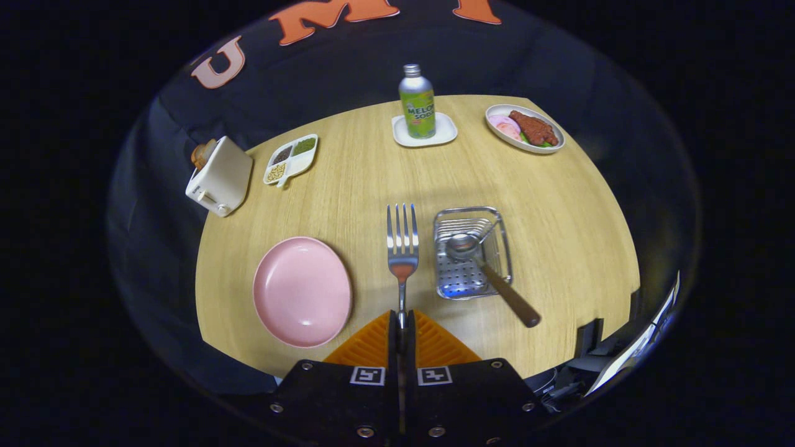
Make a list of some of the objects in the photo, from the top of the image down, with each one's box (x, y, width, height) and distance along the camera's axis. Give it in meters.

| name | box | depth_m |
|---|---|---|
| green soda bottle | [399, 64, 37, 74] | 0.271 |
| brown fried meat | [509, 111, 50, 35] | 0.340 |
| white divided dish | [391, 112, 67, 35] | 0.395 |
| white divided dish | [263, 133, 56, 54] | 0.425 |
| metal wire basket | [434, 206, 78, 94] | 0.264 |
| spoon with brown handle | [445, 233, 96, 95] | 0.278 |
| pink plate | [253, 237, 98, 111] | 0.301 |

